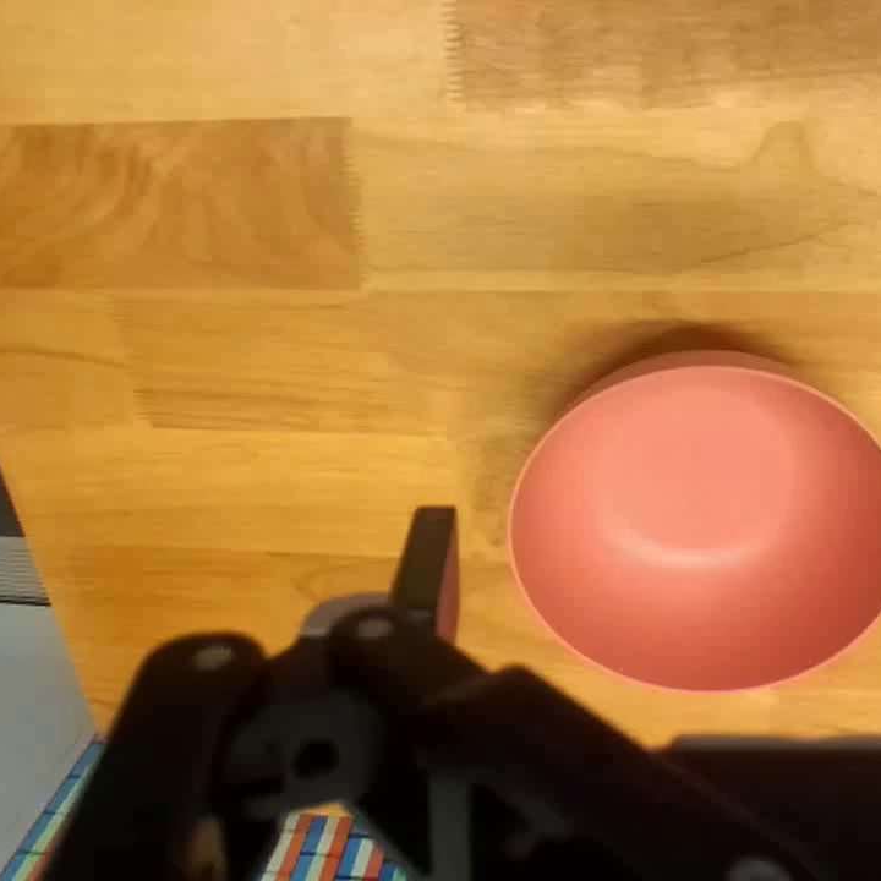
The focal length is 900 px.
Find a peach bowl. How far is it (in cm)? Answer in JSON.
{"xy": [707, 526], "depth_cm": 45.6}
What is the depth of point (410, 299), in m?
0.416
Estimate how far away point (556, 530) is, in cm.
44.0
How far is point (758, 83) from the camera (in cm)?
35.4
